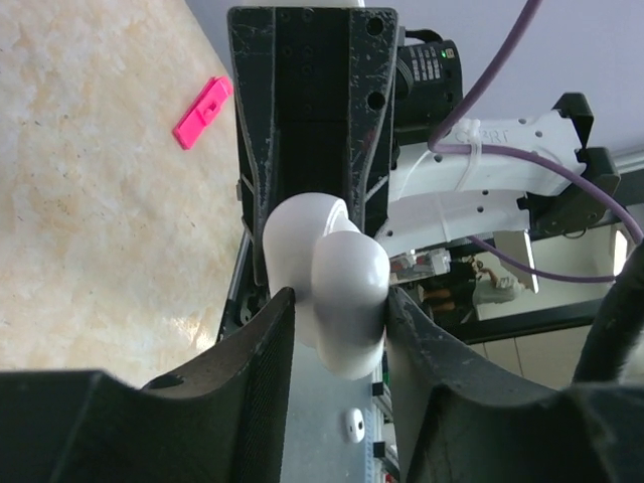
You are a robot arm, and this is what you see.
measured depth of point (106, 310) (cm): 35.1
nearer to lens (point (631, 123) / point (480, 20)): point (480, 20)
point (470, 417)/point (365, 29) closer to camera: point (470, 417)
